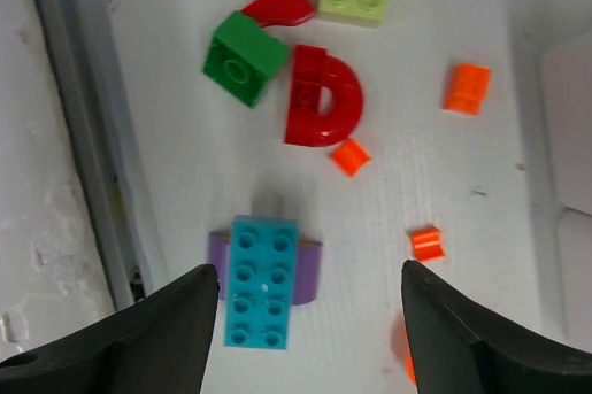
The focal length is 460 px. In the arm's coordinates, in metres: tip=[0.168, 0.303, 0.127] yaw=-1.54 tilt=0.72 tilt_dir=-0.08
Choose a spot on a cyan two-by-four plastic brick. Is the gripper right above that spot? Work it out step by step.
Cyan two-by-four plastic brick: at (262, 259)
Where the gripper would land: (300, 230)
Gap right in the picture ≈ -0.019 m
Gap up in the picture ≈ -0.012 m
Picture right, in the arm's axes = (cos(yaw), sin(yaw)) = (cos(-1.54), sin(-1.54)) = (0.031, -1.000)
Picture up, in the arm's axes = (-sin(yaw), cos(yaw)) = (1.000, 0.031)
Move = gap right · picture right + gap up · picture up = -0.019 · (0.031, -1.000) + (-0.012) · (1.000, 0.031) = (-0.013, 0.019) m
Target = tip + move = (0.168, 0.303) + (-0.013, 0.019) = (0.155, 0.322) m
Distance to move = √((-0.013)² + 0.019²) = 0.023 m
Lined up (within 0.02 m)? 0.023 ≥ 0.02, so no
